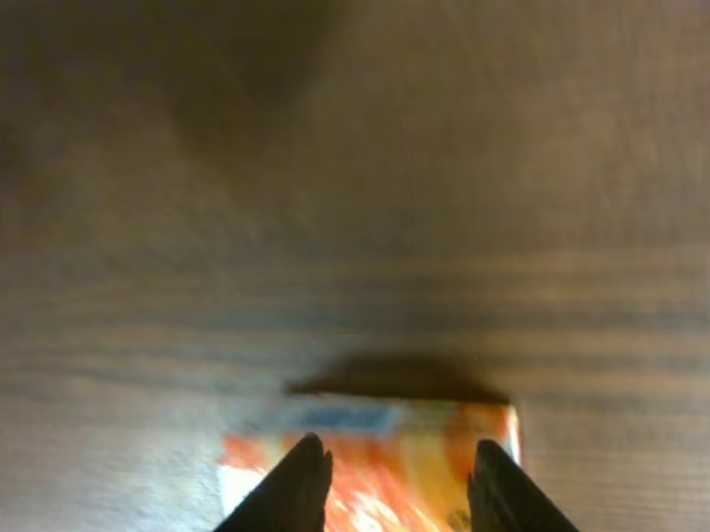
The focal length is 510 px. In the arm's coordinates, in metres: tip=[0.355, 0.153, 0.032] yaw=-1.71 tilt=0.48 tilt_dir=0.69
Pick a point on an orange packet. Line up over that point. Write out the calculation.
Orange packet: pixel (402, 442)
Spot straight below the gripper: (429, 421)
Error right in the image ≈ -0.005 m
Error up in the image ≈ -0.004 m
Image right, in the arm's axes = (cos(yaw), sin(yaw)) = (cos(-1.71), sin(-1.71)) = (-0.139, -0.990)
Image up, in the arm's axes = (-sin(yaw), cos(yaw)) = (0.990, -0.139)
Move = error right · image right + error up · image up = -0.005 · (-0.139, -0.990) + (-0.004) · (0.990, -0.139) = (-0.003, 0.006) m
Goal = tip + move = (0.355, 0.153) + (-0.003, 0.006) = (0.352, 0.159) m
Length of the move = √((-0.003)² + 0.006²) = 0.007 m
Lined up before the move (within 0.02 m)? 0.007 < 0.02, so yes
